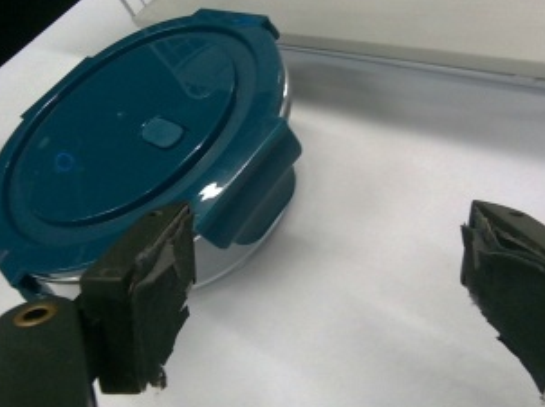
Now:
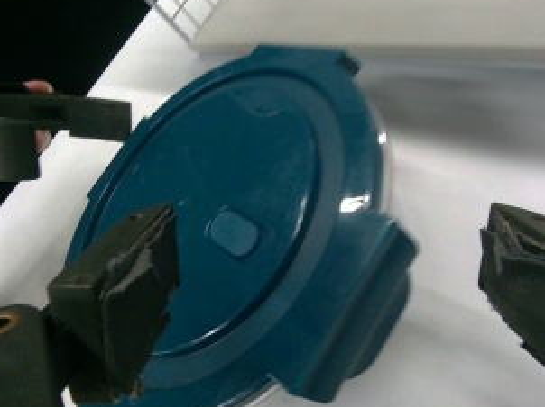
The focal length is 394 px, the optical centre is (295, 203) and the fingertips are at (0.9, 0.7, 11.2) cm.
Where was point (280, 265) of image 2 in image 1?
[196, 150]
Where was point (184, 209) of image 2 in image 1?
[122, 119]
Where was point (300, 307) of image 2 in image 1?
[208, 174]
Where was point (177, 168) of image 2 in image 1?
[117, 92]
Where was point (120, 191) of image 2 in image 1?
[58, 108]
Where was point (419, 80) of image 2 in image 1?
[331, 67]
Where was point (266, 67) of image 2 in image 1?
[202, 24]
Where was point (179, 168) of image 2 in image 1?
[118, 92]
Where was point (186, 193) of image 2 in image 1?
[123, 108]
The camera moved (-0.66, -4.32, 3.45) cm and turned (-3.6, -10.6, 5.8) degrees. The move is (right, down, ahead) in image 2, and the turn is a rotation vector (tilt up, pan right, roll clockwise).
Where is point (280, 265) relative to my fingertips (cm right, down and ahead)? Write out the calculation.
Match in image 1: (196, 150)
Lens distortion: small
Without the rotation = (196, 150) rotated by (3.6, 10.6, -5.8) degrees = (264, 133)
Parallax in y = 133 − 265 = -132 px
Pixels from centre = 133 − 203 = -70 px
Depth = (focal length × move down − pixels from centre × move ahead) / parallax = (394 × (-4.32) − (-70) × 3.45) / (-132) = (-1702.08 − (-241.5)) / (-132) = -1460.58 / (-132) = 11.1 cm
Right of the camera = (x − centre x) × depth / focal length = (280 − 295) × 11.1 / 394 = -0.4 cm
Down from the camera = (y − centre y) × depth / focal length = (265 − 203) × 11.1 / 394 = 1.7 cm
From the fingertips = (right, down, depth) − fingertips = (-0.4, 1.7, 11.1) − (0.9, 0.7, 11.2) = (-1.3, 1.0, -0.1) cm
Between the fingers? maybe
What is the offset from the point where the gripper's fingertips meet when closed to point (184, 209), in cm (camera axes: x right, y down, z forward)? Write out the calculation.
Match in image 1: (122, 119)
Lens distortion: small
Without the rotation = (122, 119) rotated by (3.6, 10.6, -5.8) degrees = (193, 112)
Parallax in y = 112 − 209 = -97 px
Pixels from centre = 112 − 203 = -91 px
Depth = (focal length × move down − pixels from centre × move ahead) / parallax = (394 × (-4.32) − (-91) × 3.45) / (-97) = (-1702.08 − (-313.95)) / (-97) = -1388.13 / (-97) = 14.3 cm
Right of the camera = (x − centre x) × depth / focal length = (184 − 295) × 14.3 / 394 = -4.0 cm
Down from the camera = (y − centre y) × depth / focal length = (209 − 203) × 14.3 / 394 = 0.2 cm
From the fingertips = (right, down, depth) − fingertips = (-4.0, 0.2, 14.3) − (0.9, 0.7, 11.2) = (-4.9, -0.5, 3.1) cm
Between the fingers? no
